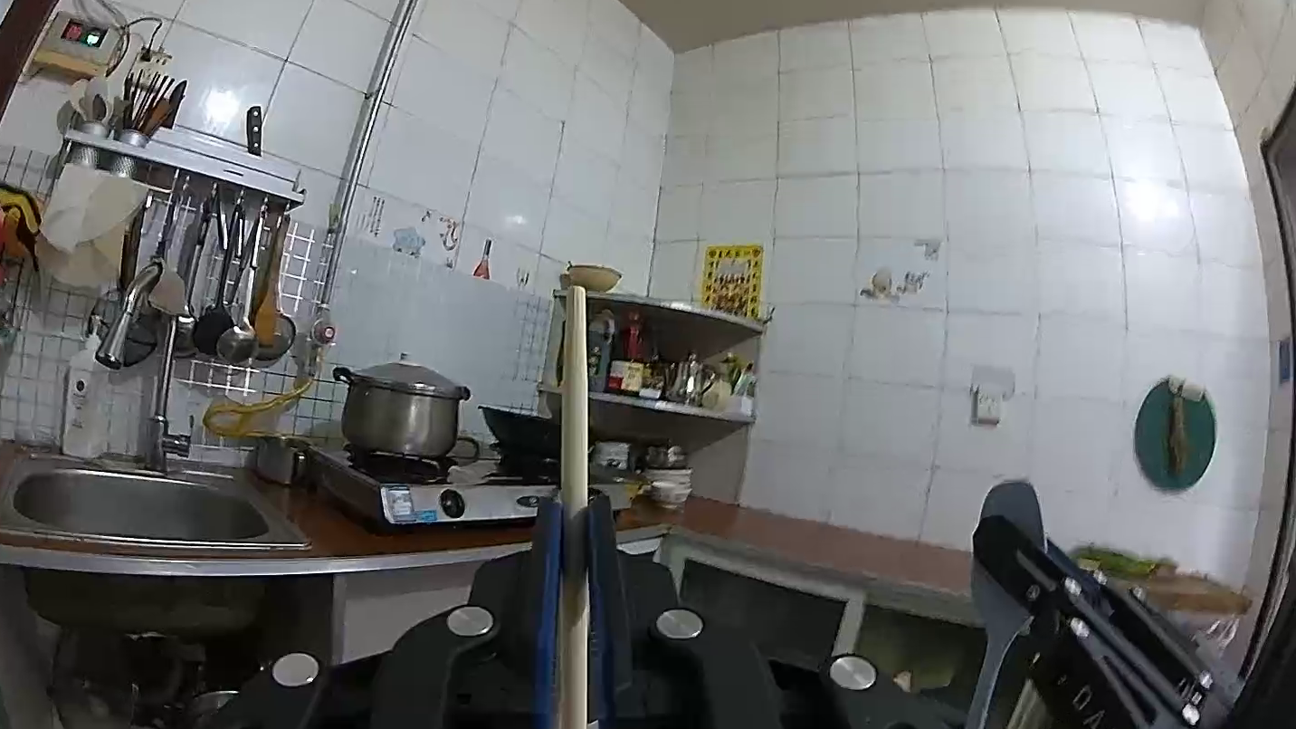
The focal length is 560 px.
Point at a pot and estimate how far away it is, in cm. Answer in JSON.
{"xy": [399, 407], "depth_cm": 103.7}
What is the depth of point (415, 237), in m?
1.45
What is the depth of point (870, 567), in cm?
112.2
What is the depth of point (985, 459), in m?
1.35
